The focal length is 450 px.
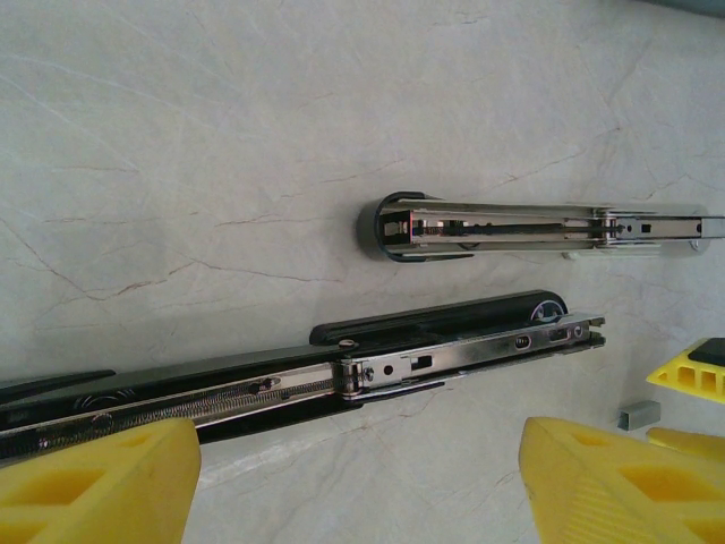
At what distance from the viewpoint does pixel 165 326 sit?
0.521ft

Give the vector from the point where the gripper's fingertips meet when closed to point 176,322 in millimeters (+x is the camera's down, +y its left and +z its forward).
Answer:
(-17, 66, 68)

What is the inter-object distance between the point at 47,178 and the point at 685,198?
1.236 feet

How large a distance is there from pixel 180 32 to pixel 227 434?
0.140m

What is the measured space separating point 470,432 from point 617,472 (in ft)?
0.564

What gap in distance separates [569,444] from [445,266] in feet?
0.475

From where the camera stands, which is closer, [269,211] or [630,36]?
[269,211]

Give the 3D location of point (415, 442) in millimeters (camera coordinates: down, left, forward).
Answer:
(81, -28, 213)

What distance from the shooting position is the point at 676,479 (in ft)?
0.225

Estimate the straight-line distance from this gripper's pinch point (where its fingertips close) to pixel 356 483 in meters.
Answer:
0.122

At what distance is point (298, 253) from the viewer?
181 millimetres

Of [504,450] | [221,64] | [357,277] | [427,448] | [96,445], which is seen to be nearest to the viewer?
[96,445]

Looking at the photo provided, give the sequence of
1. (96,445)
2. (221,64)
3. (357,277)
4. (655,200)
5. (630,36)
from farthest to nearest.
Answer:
(655,200), (630,36), (357,277), (221,64), (96,445)

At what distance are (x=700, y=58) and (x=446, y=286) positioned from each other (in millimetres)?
273

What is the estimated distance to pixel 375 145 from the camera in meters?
0.195

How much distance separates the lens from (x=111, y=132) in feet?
0.485

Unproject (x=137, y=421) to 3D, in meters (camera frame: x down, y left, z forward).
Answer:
(0.045, 0.066, 0.134)

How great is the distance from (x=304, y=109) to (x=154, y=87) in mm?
55

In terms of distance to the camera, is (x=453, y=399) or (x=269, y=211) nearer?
(x=269, y=211)

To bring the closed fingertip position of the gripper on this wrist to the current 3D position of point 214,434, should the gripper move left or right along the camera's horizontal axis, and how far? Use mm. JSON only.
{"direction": "left", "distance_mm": 47}

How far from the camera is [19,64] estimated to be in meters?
0.135

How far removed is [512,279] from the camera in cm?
23.7

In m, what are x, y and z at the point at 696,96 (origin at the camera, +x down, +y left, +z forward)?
(-0.126, -0.242, 0.313)

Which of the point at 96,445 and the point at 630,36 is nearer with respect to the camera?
the point at 96,445

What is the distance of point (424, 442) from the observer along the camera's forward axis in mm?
216

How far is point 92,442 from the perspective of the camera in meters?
0.078

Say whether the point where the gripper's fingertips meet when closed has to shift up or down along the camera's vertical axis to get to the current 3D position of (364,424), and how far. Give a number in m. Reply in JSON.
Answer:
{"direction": "down", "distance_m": 0.033}
